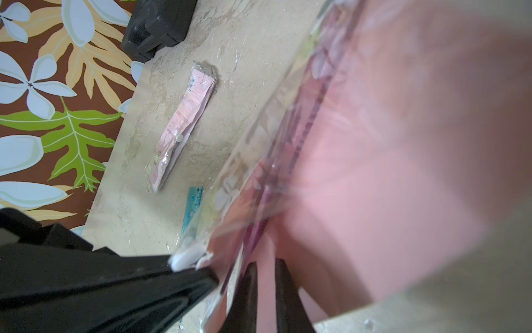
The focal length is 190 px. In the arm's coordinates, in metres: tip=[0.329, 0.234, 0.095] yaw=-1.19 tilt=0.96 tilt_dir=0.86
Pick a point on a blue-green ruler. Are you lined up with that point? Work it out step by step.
Blue-green ruler: pixel (196, 190)
Spot straight below the gripper: (319, 259)
Gap right in the image ≈ -0.177 m
Gap up in the image ≈ 0.080 m
Image right, in the arm's axes = (cos(yaw), sin(yaw)) = (cos(-1.19), sin(-1.19)) = (0.372, -0.928)
Image up, in the arm's axes = (-sin(yaw), cos(yaw)) = (0.928, 0.372)
Move = gap right × image right + gap up × image up = -0.177 × (0.372, -0.928) + 0.080 × (0.928, 0.372) = (0.008, 0.194) m
Target = tip + move = (0.329, 0.234) + (0.008, 0.194) = (0.337, 0.428) m
Distance to move = √(0.008² + 0.194²) = 0.194 m
Lined up (within 0.02 m)? 0.194 ≥ 0.02, so no
